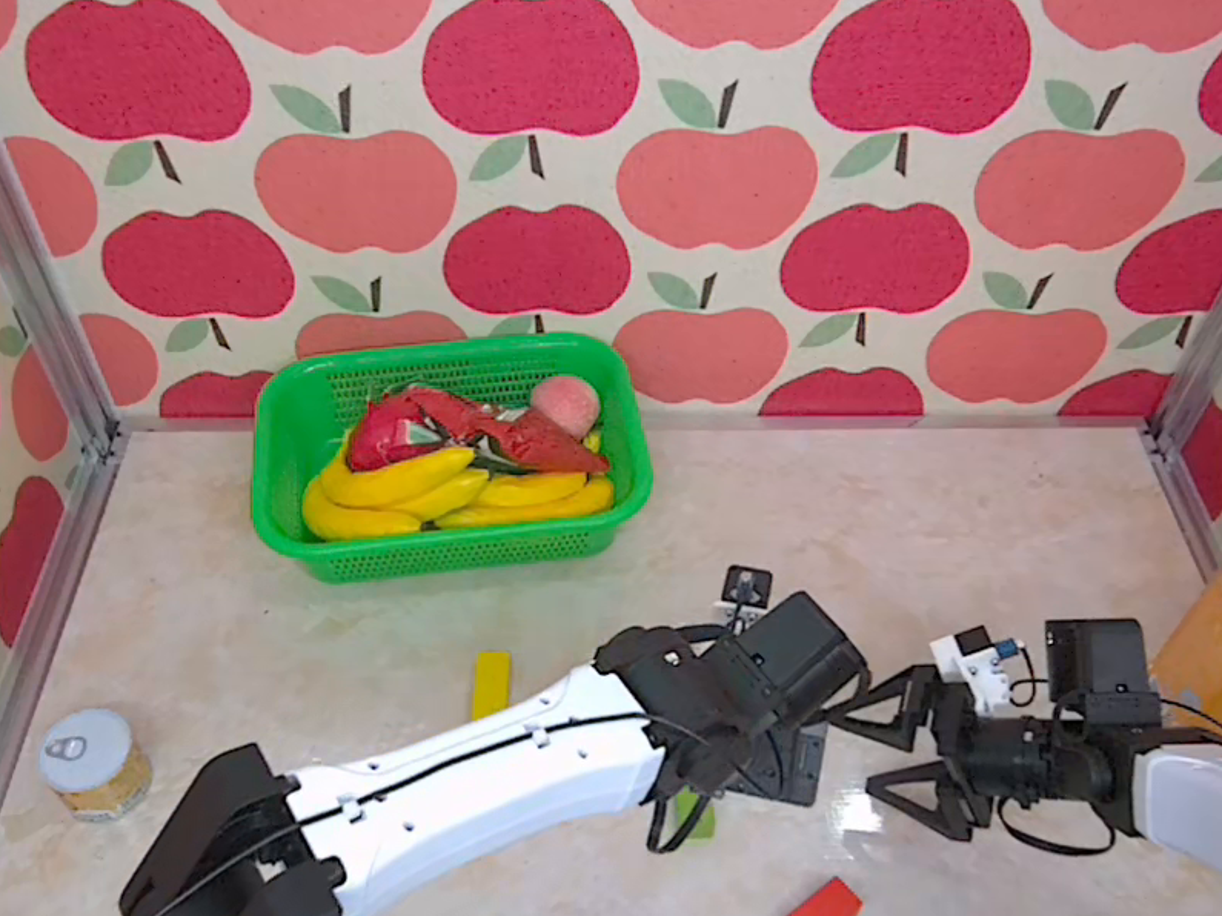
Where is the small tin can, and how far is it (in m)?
(91, 758), 0.918 m
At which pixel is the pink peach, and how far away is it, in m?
(572, 400), 1.156 m
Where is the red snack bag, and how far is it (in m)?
(423, 423), 1.100 m
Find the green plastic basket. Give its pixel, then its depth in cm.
(311, 397), 115.3 cm
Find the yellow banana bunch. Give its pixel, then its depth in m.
(417, 494), 1.064 m
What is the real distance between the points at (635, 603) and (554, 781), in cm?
58.0
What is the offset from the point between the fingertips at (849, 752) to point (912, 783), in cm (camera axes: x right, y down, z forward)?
5.4, 2.7, 1.3
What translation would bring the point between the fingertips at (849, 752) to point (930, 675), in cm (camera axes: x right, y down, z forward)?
4.3, -6.9, -6.6
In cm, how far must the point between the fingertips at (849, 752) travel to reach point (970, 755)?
10.5
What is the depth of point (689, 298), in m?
1.162
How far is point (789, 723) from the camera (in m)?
0.648
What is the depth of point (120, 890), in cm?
91.0
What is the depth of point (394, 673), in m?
1.038
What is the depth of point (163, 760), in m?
0.981
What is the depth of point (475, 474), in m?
1.053
